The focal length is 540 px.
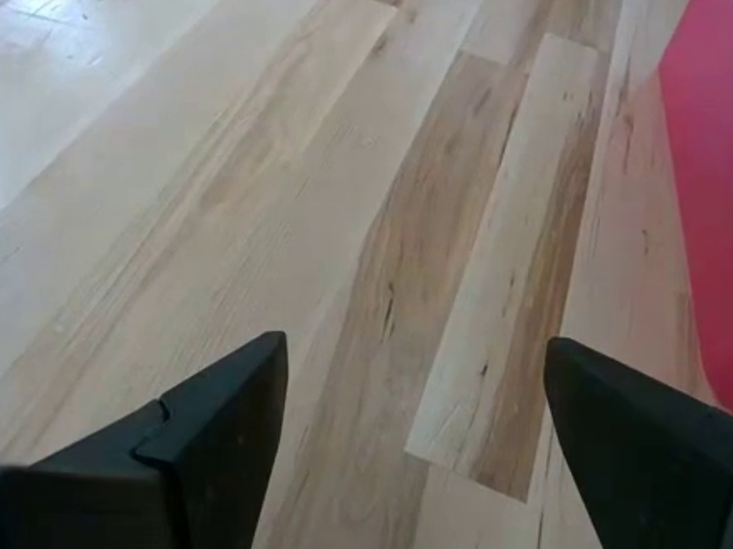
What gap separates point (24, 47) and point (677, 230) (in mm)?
329

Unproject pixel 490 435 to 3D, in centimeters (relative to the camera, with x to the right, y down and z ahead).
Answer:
(4.4, 5.7, 19.0)

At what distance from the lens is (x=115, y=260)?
207mm

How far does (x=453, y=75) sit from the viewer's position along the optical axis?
0.297 meters

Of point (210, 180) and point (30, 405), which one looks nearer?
point (30, 405)

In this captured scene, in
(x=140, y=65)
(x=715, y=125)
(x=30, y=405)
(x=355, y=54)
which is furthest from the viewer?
(x=355, y=54)

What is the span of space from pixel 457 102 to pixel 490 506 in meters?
0.200

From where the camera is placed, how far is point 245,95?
0.869 feet

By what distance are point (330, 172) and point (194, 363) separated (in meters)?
0.106

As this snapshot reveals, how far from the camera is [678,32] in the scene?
11.98 inches

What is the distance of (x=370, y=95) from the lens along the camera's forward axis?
0.911 feet

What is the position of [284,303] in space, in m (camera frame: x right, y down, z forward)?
(-0.031, 0.011, 0.207)

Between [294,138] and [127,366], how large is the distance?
5.00 inches

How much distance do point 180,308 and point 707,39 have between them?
281 mm

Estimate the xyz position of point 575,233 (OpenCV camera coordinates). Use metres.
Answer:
(0.096, -0.019, 0.247)

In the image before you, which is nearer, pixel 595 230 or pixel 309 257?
pixel 309 257

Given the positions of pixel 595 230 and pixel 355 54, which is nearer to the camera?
pixel 595 230

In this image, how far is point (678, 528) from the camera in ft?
0.223

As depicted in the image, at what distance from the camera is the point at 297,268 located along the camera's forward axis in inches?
8.51

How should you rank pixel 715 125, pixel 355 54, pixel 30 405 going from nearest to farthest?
pixel 30 405 < pixel 715 125 < pixel 355 54

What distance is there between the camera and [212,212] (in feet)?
0.739

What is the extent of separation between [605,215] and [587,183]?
20 mm

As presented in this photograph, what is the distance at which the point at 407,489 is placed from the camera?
0.176 meters
